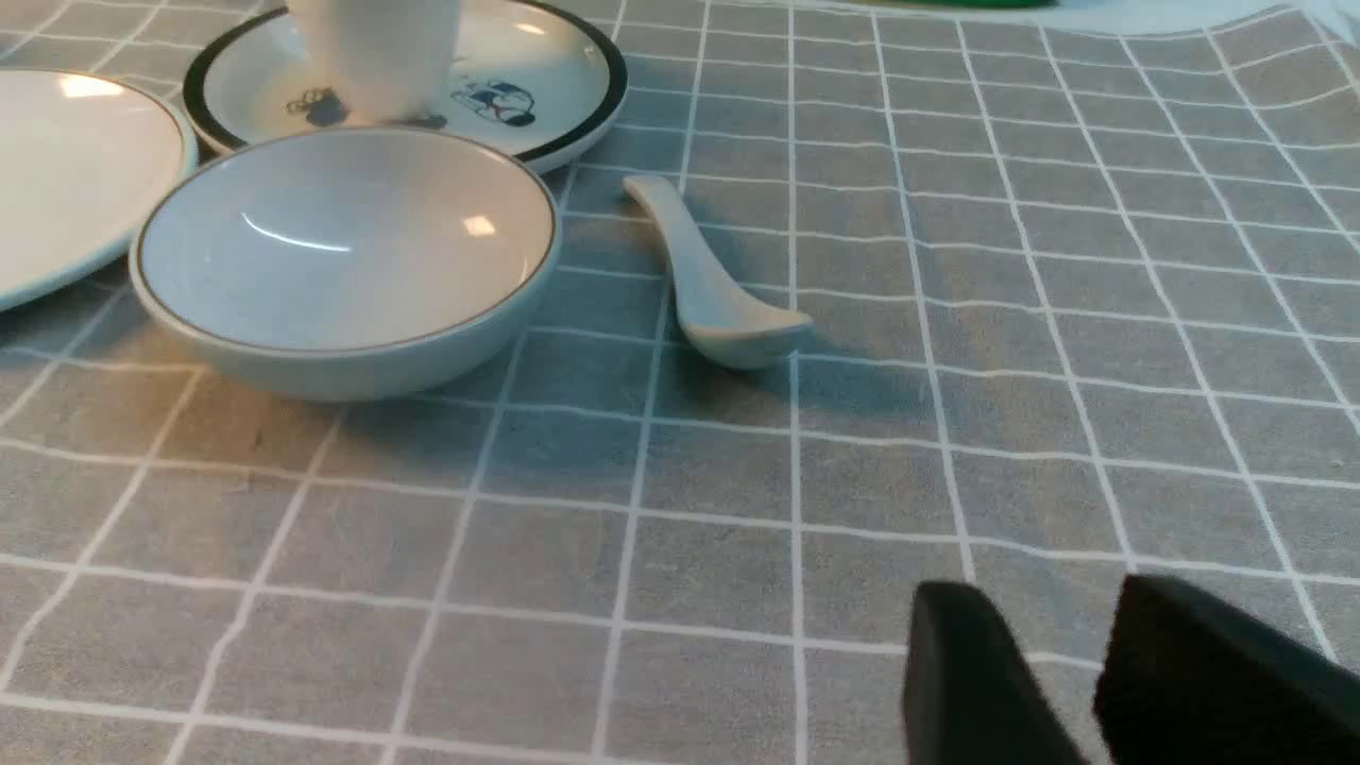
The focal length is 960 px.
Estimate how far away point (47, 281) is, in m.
0.311
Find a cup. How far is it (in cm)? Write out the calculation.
Pixel: (379, 40)
Endpoints: (312, 60), (452, 60)
Size in pixels = 452 − 312 = 140 px
Real size ≈ 5.7 cm
Depth = focal length × real size ÷ size in pixels = 960 × 5.7 ÷ 140 = 39.1 cm
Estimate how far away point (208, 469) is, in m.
0.283
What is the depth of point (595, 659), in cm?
24.4
